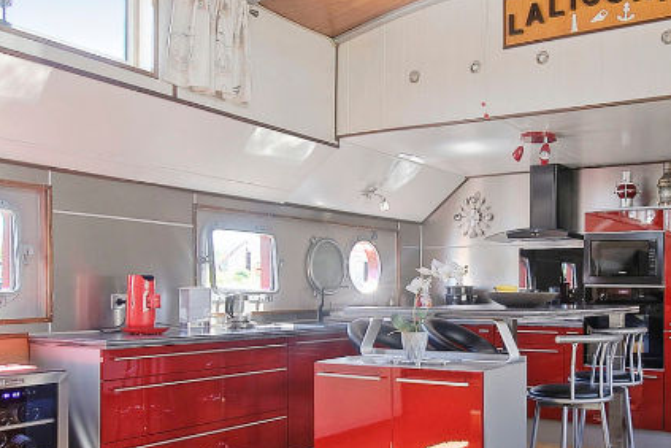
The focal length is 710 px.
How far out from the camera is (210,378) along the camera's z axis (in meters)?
4.58

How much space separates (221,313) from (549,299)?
2.40 meters

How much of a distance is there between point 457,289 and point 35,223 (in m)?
3.76

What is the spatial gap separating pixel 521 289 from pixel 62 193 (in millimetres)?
3944

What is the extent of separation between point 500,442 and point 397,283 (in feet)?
14.2

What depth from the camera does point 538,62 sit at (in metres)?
4.85

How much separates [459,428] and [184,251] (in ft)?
10.1

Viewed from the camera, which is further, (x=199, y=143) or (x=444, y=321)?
(x=199, y=143)

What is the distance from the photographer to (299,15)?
5.51 metres

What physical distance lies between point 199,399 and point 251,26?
101 inches

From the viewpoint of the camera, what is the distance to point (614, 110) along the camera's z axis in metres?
4.67

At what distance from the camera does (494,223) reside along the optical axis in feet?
23.4

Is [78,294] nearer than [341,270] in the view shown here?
Yes

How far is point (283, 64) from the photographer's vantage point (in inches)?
217

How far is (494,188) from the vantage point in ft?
23.6

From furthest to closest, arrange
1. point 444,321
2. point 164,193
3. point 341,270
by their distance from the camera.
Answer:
point 341,270
point 164,193
point 444,321

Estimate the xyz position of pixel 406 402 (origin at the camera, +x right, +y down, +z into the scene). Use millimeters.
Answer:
(331, 802, 3096)

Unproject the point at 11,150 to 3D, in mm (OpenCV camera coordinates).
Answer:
(-1743, -378, 4502)

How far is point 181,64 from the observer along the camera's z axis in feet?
15.8

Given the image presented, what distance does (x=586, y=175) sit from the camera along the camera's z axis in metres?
6.67

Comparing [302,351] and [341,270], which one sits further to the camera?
[341,270]

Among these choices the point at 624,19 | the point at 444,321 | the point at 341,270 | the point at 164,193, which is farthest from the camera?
the point at 341,270

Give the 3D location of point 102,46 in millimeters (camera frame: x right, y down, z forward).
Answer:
(-1273, -988, 4582)
